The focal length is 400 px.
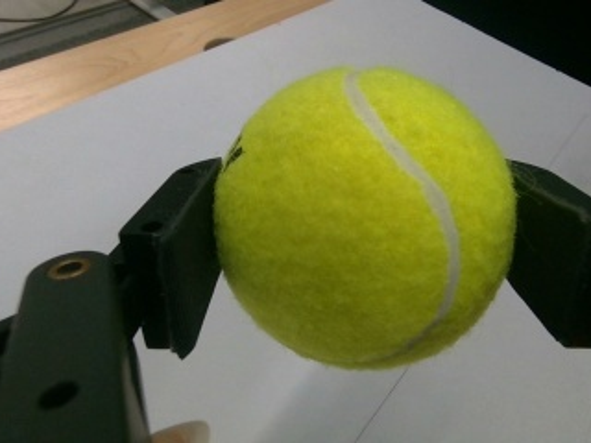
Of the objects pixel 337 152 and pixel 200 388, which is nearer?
pixel 337 152

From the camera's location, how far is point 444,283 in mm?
74

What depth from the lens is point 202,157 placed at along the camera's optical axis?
294 millimetres

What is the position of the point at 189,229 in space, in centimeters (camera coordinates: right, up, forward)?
(-2.2, -0.2, 8.5)

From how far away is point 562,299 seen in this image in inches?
3.10

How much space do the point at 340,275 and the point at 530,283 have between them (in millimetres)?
49

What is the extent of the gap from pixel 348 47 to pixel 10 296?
35.1 cm

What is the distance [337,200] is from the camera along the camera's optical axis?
0.240 ft

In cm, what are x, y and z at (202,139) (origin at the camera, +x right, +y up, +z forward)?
(-6.8, 6.1, 30.6)

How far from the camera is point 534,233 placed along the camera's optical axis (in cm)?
8.8

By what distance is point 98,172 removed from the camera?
0.278 metres

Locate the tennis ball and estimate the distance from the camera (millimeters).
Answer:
(364, 216), 72 millimeters

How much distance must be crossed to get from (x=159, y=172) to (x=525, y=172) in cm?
24.0

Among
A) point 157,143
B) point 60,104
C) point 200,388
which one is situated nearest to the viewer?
point 200,388

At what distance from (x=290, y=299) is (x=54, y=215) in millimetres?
225

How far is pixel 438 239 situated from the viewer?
0.072m

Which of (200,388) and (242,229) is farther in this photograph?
(200,388)

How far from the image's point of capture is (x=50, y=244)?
0.242 metres
